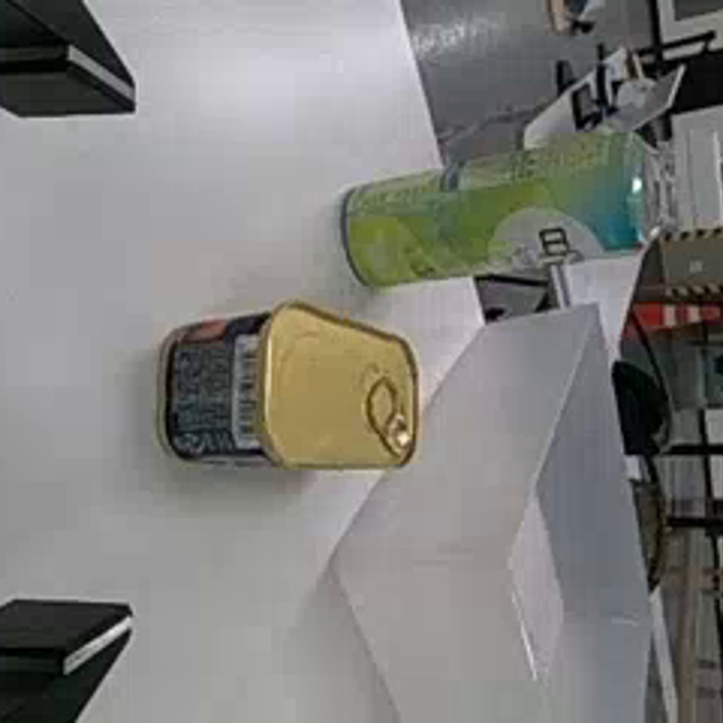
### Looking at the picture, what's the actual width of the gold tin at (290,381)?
My estimate is 5.3 cm.

